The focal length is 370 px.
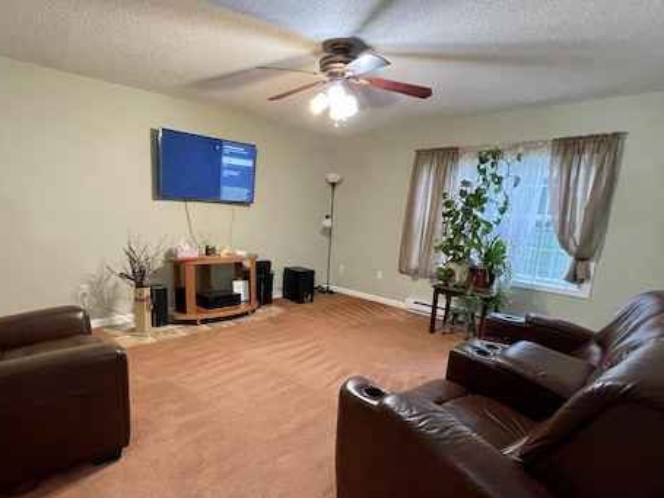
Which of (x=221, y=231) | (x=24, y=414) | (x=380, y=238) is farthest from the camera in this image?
(x=380, y=238)

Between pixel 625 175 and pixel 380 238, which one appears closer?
pixel 625 175

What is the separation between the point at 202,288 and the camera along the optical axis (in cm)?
426

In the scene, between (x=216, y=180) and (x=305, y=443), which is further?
(x=216, y=180)

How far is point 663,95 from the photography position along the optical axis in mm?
3553

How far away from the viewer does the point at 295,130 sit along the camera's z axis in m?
5.17

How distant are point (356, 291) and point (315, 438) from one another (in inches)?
145

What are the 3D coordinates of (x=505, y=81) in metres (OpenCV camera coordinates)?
(1.38, -1.35, 3.36)

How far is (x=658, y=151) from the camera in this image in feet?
11.7

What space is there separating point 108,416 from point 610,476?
1.84 metres

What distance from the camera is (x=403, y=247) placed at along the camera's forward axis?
501 cm

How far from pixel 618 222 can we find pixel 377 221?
257 centimetres

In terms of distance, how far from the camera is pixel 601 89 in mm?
3551

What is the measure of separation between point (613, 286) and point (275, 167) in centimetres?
387

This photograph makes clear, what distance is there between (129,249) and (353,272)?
3.16 meters

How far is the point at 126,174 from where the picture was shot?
358cm

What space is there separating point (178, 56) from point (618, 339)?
3319 mm

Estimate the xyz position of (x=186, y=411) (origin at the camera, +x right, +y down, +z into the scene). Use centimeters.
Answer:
(-92, 101, 211)

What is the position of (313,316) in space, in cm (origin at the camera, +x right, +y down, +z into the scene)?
(-27, 83, 443)

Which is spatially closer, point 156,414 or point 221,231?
point 156,414

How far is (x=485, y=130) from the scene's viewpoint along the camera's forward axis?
14.6 ft

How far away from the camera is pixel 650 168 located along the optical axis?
3607 millimetres

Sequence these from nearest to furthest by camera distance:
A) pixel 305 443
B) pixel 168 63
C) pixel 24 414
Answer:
pixel 24 414 → pixel 305 443 → pixel 168 63
